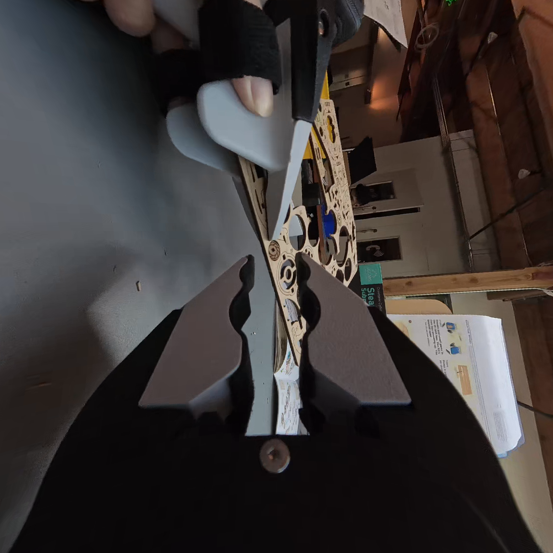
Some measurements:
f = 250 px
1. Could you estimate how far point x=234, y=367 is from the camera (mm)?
The depth is 72 mm.
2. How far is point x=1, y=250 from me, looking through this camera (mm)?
I'd estimate 77 mm.
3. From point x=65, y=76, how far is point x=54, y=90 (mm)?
It comes to 10 mm.
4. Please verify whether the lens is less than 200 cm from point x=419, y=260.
No
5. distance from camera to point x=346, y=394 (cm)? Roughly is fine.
I'd say 6 cm.
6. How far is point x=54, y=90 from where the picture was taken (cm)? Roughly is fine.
About 10 cm.
